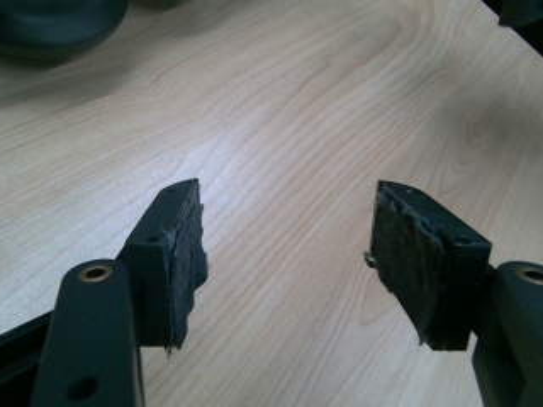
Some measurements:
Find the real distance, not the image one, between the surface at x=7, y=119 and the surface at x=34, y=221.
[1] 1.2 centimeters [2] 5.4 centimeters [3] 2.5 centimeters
[2] 5.4 centimeters

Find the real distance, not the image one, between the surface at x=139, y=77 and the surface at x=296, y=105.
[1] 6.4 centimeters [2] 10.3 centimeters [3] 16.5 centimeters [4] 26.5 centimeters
[2] 10.3 centimeters

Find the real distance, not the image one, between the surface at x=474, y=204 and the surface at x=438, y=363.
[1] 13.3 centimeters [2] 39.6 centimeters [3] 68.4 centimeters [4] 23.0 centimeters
[1] 13.3 centimeters

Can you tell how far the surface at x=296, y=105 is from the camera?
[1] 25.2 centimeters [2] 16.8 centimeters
[1] 25.2 centimeters

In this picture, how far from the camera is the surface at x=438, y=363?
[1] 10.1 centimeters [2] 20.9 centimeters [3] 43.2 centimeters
[2] 20.9 centimeters

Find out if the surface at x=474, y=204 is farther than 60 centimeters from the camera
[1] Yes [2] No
[2] No

